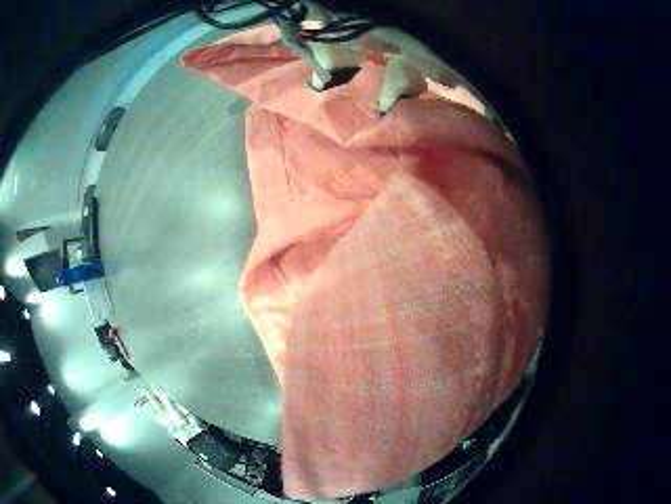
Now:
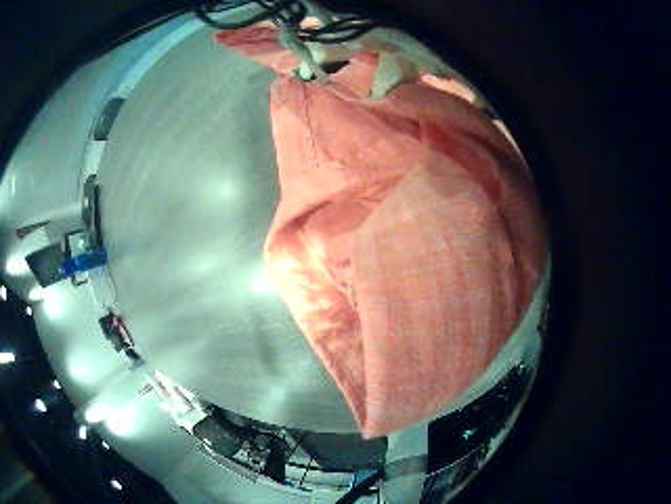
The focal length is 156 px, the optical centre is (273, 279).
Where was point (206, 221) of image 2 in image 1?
[203, 240]
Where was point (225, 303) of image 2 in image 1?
[221, 324]
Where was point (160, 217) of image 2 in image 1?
[158, 233]
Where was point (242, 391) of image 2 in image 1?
[238, 411]
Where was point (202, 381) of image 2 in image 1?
[196, 399]
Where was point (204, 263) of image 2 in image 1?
[201, 282]
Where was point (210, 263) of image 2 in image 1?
[207, 283]
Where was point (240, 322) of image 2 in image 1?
[236, 343]
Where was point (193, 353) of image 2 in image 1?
[189, 371]
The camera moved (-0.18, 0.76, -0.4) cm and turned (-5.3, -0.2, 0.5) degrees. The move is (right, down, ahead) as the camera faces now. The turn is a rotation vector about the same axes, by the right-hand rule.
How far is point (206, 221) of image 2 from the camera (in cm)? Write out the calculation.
Same point in image 1: (203, 240)
Lens distortion: small
Corrected for the turn = (203, 240) rotated by (5.3, 0.2, -0.5) degrees = (201, 225)
Shift in x = 201 - 206 = -5 px, too small to triangulate
Depth ≈ 15.8 cm
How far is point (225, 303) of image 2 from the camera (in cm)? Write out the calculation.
Same point in image 1: (221, 324)
Lens distortion: small
Corrected for the turn = (221, 324) rotated by (5.3, 0.2, -0.5) degrees = (223, 309)
Shift in y = 309 - 303 = 6 px, too small to triangulate
Depth ≈ 18.2 cm
